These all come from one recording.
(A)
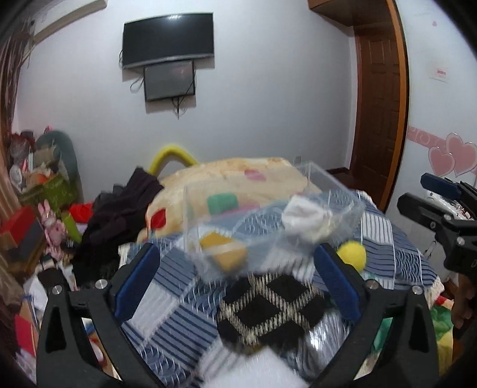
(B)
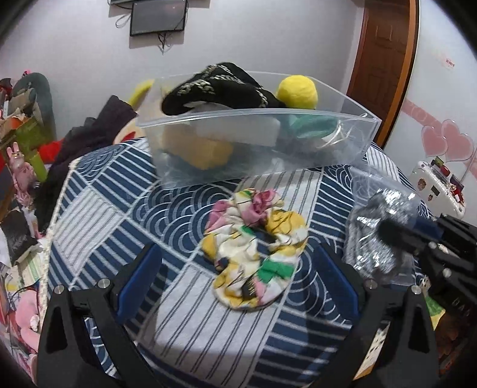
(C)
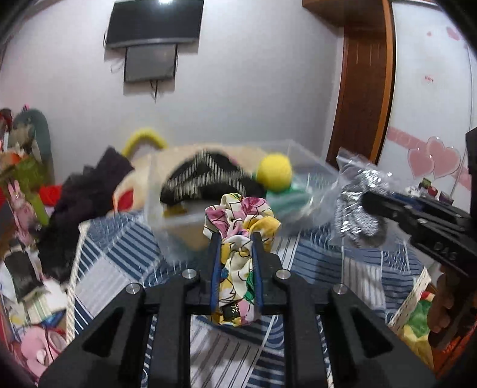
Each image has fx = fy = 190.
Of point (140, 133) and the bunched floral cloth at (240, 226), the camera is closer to the bunched floral cloth at (240, 226).
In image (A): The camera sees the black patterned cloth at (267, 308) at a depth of 161mm.
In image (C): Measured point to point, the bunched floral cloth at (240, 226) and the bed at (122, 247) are 183mm apart.
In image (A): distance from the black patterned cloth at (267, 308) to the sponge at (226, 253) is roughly 77mm
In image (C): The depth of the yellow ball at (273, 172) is 226mm.
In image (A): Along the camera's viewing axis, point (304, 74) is 1474mm out.
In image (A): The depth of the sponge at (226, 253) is 203mm.
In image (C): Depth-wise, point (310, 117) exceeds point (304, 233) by 1657mm.
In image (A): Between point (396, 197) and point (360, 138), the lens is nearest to point (396, 197).
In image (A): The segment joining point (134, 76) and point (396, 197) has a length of 2207mm.
